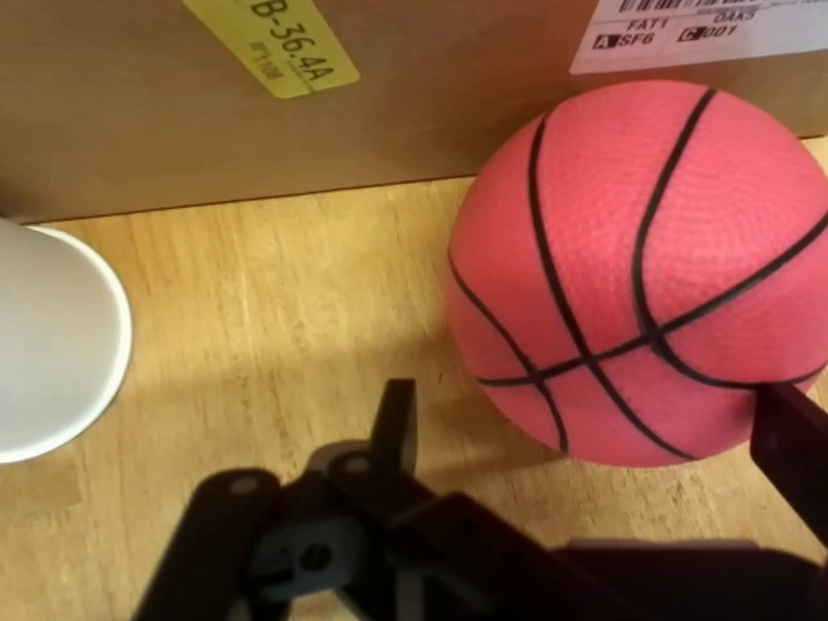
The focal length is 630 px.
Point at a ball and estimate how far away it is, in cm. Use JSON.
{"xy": [648, 290], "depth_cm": 14.2}
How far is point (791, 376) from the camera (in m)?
0.156
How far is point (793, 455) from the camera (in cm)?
14.2
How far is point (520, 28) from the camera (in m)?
0.159
